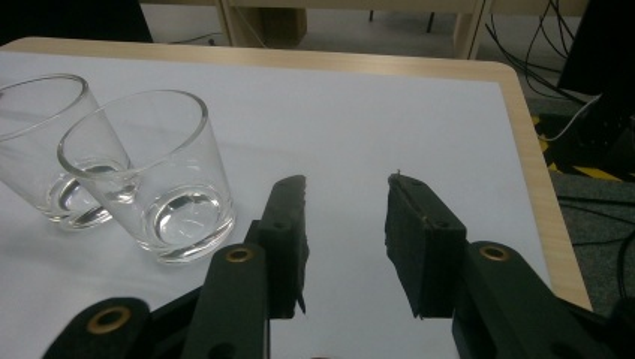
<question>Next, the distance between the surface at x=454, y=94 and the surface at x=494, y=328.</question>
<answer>310 mm</answer>
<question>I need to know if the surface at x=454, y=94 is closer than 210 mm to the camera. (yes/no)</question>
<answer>no</answer>
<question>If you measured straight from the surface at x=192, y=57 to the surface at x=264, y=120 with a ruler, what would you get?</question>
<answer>239 mm</answer>
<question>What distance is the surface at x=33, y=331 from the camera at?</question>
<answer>182 mm</answer>
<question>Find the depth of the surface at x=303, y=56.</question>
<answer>450 mm</answer>
